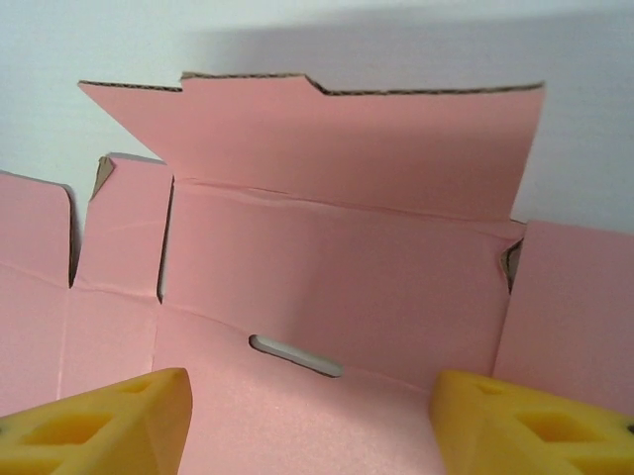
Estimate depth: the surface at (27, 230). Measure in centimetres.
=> 16.0 centimetres
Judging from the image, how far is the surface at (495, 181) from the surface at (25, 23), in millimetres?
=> 197 millimetres
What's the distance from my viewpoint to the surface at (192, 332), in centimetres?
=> 11.5 centimetres
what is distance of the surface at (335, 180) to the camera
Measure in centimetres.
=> 8.3 centimetres
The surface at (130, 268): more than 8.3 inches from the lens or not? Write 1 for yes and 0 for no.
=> 0
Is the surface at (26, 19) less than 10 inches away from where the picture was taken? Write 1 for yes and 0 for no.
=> 1
